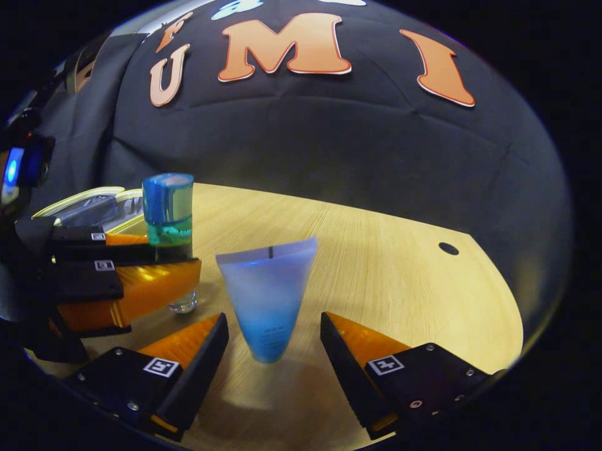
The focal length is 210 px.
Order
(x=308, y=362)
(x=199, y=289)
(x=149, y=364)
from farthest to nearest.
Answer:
(x=199, y=289) > (x=308, y=362) > (x=149, y=364)

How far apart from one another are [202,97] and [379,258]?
666mm

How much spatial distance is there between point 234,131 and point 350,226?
42.0 cm

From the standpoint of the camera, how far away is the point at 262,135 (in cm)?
47.4

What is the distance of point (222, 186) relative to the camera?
0.619 m

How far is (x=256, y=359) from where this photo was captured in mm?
136

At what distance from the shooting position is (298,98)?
0.387m

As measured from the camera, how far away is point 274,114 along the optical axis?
1.407ft

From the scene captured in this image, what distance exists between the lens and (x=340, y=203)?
531mm

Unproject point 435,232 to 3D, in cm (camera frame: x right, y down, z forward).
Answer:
(34.6, 1.5, 42.8)

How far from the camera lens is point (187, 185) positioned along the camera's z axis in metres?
0.126

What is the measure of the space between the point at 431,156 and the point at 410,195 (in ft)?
0.423

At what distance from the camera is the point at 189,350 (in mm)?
78

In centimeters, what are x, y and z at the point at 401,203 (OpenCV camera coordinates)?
(25.9, -6.4, 46.9)

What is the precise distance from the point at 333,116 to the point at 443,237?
414mm

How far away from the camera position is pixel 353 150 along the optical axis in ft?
1.417

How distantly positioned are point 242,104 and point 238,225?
0.375m

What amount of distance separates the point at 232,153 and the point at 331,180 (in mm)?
300

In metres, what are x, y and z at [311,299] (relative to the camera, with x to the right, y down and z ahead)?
(0.015, 0.100, 0.224)

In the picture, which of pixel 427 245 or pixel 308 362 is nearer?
pixel 308 362

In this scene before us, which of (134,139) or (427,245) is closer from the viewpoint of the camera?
(427,245)

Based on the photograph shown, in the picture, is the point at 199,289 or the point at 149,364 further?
the point at 199,289

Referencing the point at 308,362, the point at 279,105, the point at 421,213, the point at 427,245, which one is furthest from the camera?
the point at 421,213
